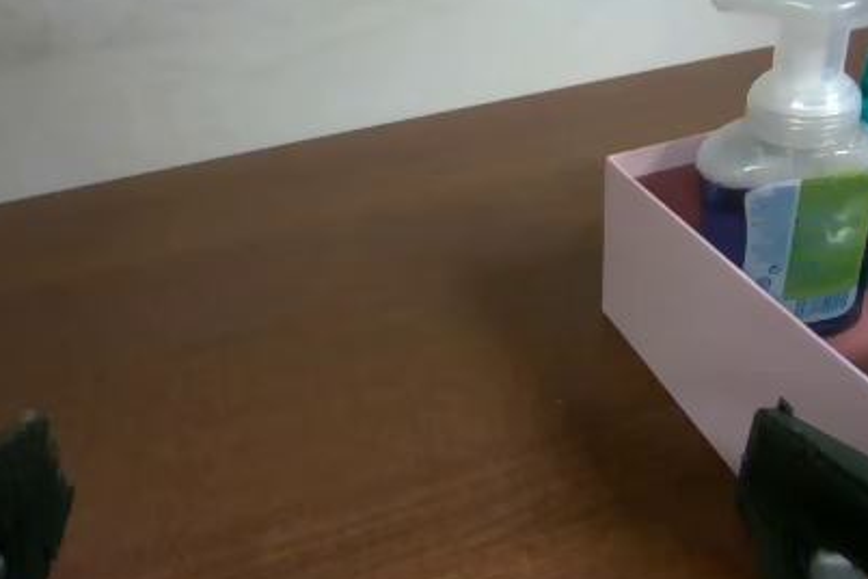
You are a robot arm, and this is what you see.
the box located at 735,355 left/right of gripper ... Right.
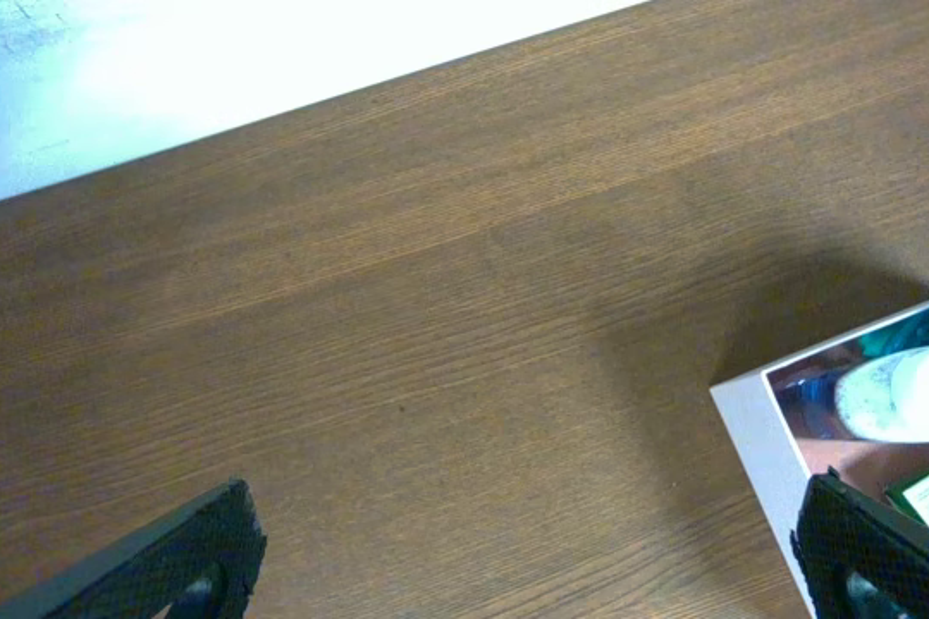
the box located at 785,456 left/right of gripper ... Right.
